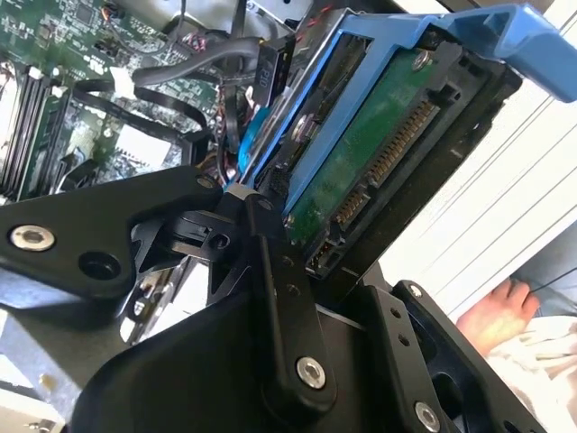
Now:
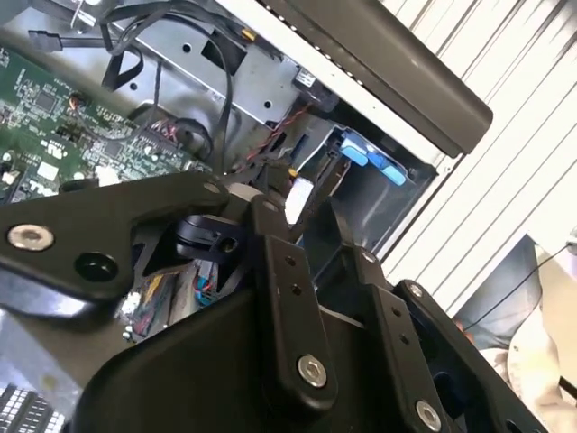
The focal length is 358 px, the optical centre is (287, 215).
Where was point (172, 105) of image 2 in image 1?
[205, 16]
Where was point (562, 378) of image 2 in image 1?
out of view
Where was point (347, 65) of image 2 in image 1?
out of view
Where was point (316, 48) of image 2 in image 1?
out of view
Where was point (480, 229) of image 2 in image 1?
[561, 171]
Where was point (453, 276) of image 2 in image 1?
[518, 224]
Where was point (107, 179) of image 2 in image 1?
[123, 82]
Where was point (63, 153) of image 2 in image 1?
[104, 69]
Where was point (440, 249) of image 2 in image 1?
[505, 191]
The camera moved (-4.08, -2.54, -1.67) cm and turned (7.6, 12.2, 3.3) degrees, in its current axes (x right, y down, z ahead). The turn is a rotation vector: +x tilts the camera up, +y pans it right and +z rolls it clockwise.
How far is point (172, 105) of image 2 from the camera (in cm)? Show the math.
Same point in image 1: (205, 16)
Lens distortion: small
With the camera's turn undone = (205, 16) rotated by (-7.6, -12.2, -3.3) degrees = (117, 69)
Parallax in x = 117 - 172 = -55 px
Pixels from centre = 117 - 287 = -170 px
Depth = (focal length * move right - pixels from centre * move ahead) / parallax = (358 * (-4.08) - (-170) * (-1.67)) / (-55) = (-1460.64 - 283.9) / (-55) = -1744.54 / (-55) = 31.7 cm
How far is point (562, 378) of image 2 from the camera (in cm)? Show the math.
Same point in image 1: out of view, so can't triangulate
Depth by eye ≈ 78.5 cm
